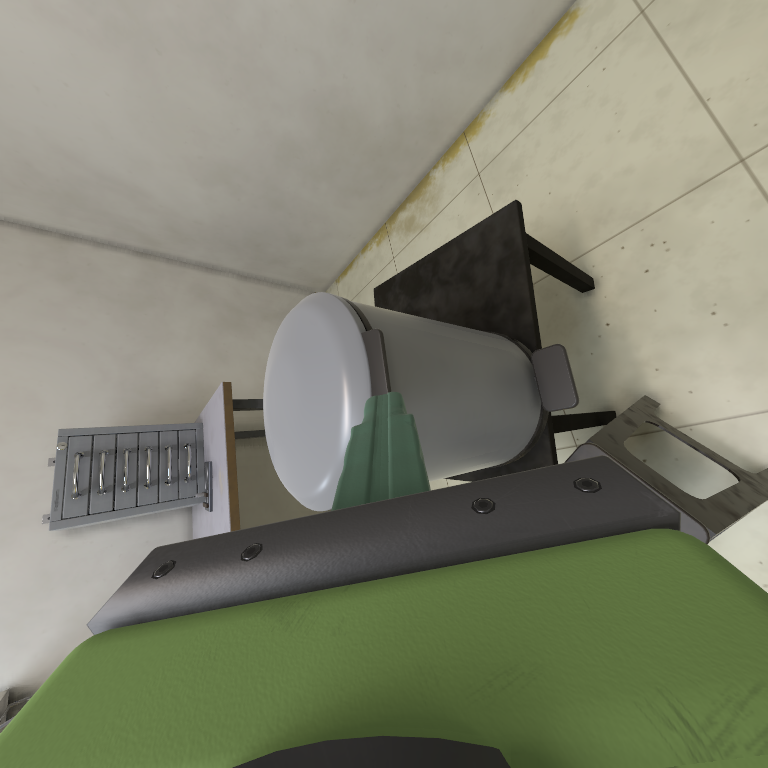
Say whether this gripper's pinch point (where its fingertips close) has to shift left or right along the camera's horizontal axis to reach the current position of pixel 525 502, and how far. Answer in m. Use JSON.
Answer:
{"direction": "right", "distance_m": 0.026}

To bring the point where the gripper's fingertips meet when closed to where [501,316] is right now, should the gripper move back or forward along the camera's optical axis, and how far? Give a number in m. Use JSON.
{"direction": "forward", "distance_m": 0.385}

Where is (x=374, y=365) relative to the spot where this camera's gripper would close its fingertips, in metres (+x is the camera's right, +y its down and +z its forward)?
(-0.010, -0.033, 0.088)

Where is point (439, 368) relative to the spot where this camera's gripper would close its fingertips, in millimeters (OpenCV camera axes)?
(59, -34, 160)

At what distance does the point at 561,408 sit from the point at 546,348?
9.0 cm

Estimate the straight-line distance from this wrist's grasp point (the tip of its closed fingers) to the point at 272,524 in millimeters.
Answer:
115

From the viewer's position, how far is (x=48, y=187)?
1111mm

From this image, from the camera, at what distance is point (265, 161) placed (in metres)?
1.17

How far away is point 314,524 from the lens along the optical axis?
0.235 feet

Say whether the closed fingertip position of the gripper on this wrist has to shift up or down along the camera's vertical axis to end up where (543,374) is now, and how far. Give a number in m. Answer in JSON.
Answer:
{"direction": "up", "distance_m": 0.031}

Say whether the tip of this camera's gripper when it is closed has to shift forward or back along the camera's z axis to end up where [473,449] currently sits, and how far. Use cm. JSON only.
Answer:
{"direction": "forward", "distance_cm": 21.6}

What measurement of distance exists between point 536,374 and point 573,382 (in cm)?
5.2

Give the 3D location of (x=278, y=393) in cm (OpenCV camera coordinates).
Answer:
(-11.9, 1.1, 35.5)

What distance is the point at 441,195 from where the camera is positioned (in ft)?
4.21

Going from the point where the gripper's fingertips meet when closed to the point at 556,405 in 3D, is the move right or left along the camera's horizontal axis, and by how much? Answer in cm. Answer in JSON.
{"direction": "right", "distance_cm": 24.5}

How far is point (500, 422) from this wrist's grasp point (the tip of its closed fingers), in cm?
28.0

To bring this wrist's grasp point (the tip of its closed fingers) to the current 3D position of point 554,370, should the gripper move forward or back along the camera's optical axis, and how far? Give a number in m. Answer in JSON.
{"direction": "forward", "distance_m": 0.270}

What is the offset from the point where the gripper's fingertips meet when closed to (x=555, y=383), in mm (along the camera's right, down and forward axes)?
(245, -18, 268)

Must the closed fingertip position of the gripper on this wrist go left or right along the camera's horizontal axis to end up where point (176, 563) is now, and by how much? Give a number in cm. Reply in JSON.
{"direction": "left", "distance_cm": 4.9}

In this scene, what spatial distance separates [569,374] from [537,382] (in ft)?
0.15
